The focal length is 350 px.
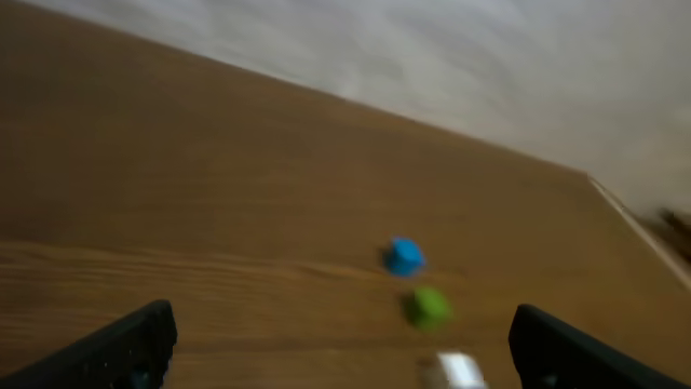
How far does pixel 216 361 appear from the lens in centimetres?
23.2

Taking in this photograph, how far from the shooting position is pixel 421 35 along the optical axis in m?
0.602

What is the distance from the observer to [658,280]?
643mm

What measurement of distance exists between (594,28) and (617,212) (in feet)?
1.477

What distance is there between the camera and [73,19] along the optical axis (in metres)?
0.476

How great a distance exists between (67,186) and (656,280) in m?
0.901

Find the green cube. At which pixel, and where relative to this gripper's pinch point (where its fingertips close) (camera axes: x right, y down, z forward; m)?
[429,308], offset (0.082, 0.066, 0.217)

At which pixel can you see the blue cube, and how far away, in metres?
(403, 256), 0.354 metres

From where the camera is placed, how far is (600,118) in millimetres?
840

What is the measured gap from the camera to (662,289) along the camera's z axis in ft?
2.042

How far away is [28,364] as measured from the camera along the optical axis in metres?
0.193

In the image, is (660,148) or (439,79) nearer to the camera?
(439,79)

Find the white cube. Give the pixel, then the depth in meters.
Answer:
[462,371], 0.281 meters

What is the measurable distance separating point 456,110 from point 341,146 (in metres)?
0.340

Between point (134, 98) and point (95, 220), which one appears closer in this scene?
point (95, 220)

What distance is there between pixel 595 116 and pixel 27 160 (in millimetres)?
1046

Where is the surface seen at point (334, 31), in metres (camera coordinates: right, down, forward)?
(-0.006, -0.267, 0.570)

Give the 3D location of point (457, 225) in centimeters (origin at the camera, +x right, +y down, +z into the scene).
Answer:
(16.9, 4.2, 49.3)

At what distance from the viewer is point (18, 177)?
273 millimetres

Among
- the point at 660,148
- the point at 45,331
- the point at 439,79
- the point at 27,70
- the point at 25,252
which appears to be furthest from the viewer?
the point at 660,148
